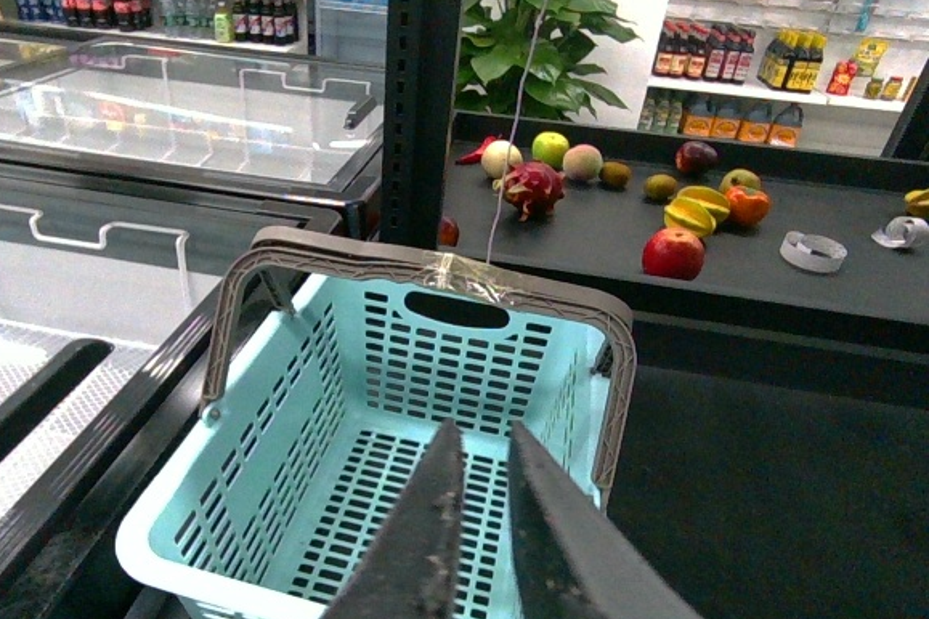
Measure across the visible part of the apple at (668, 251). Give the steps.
Actual span ≈ 9.2 cm
Opposite edges: (645, 248), (703, 257)
Apparent span = √((703 - 645)² + (257 - 248)²) = 59 px
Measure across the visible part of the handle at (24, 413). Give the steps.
Actual span ≈ 2.9 cm
Opposite edges: (9, 398), (36, 426)
Apparent span = √((36 - 9)² + (426 - 398)²) = 39 px
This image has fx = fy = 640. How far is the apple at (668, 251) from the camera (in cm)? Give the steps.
Distance = focal length · actual span / apparent span = 640 · 9.2 / 59 = 99.8 cm
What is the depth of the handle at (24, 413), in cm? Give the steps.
Distance = focal length · actual span / apparent span = 640 · 2.9 / 39 = 47.6 cm
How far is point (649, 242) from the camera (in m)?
1.068
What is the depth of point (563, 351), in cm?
65.5
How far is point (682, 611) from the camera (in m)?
0.064
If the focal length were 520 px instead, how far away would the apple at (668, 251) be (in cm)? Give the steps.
Distance = focal length · actual span / apparent span = 520 · 9.2 / 59 = 81.1 cm
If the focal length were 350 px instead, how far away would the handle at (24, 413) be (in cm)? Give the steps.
Distance = focal length · actual span / apparent span = 350 · 2.9 / 39 = 26.0 cm
